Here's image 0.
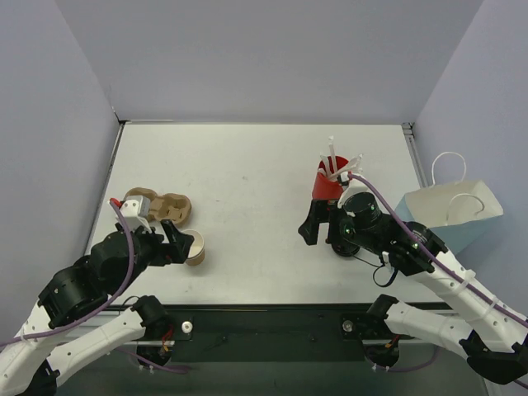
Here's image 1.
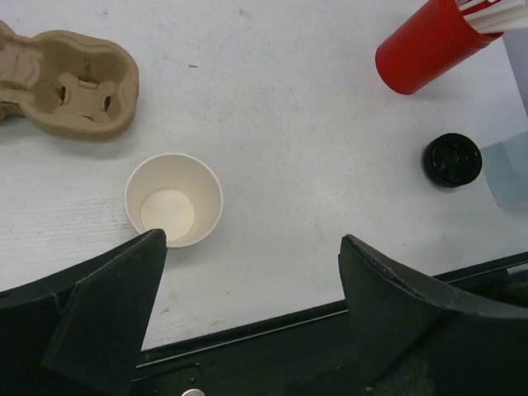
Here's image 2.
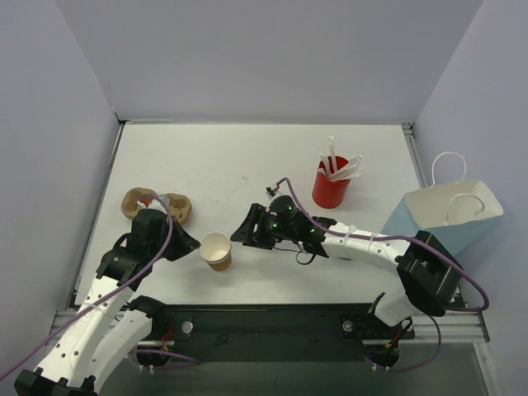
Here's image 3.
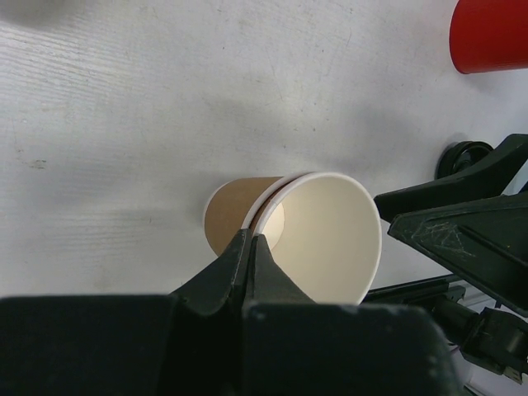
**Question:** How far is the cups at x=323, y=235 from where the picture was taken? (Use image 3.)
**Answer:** 0.218 meters

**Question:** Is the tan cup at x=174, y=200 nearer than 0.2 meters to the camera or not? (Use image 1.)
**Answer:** No

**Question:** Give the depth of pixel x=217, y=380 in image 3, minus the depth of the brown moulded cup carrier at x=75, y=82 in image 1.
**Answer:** -0.291 meters

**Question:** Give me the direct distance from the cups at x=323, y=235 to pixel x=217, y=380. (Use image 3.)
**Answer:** 0.162 meters

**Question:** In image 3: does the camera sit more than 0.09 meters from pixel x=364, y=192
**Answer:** Yes

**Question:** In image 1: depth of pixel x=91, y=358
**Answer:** 0.087 meters

